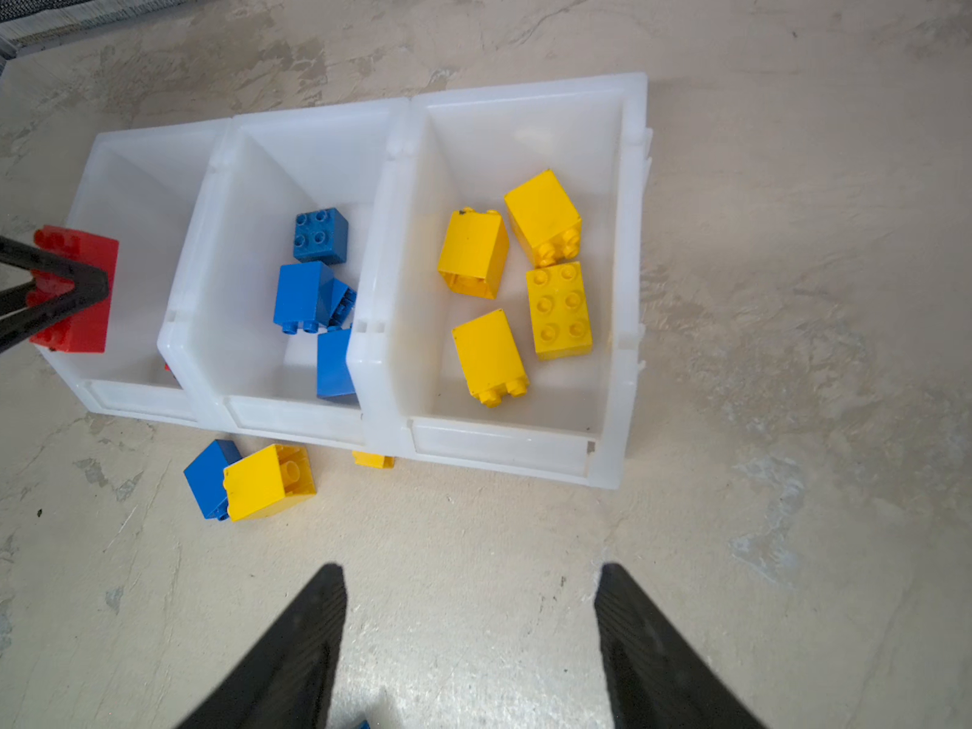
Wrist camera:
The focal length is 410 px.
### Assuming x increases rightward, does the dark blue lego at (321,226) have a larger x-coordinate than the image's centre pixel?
No.

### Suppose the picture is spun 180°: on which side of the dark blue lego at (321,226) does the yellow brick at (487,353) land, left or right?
Left.

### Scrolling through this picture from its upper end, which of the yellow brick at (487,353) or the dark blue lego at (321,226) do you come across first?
The dark blue lego.

